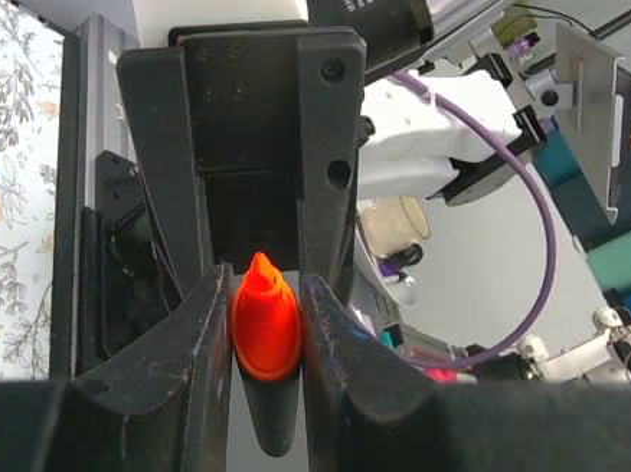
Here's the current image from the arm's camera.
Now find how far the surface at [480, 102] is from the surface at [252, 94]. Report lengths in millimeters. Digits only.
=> 304
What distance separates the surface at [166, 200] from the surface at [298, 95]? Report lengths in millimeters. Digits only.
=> 54
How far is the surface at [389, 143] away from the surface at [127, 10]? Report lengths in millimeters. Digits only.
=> 378
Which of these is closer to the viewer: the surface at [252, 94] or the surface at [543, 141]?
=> surface at [252, 94]
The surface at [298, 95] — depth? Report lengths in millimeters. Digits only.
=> 178
